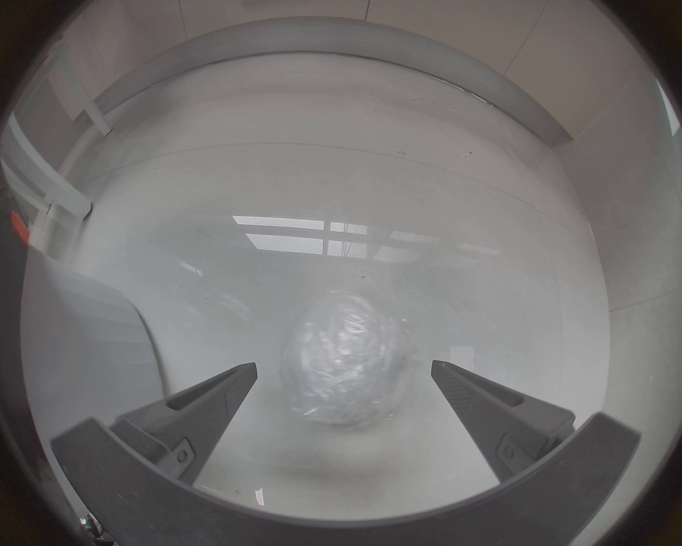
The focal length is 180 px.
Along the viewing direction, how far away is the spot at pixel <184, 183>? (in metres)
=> About 0.15 metres.
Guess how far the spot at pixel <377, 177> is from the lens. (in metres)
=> About 0.17 metres.
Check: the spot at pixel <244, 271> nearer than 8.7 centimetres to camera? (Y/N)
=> N.
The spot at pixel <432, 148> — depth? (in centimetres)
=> About 20 centimetres.
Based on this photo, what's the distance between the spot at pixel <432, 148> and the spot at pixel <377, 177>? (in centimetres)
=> About 12 centimetres.
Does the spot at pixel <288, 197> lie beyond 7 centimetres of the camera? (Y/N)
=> Y.
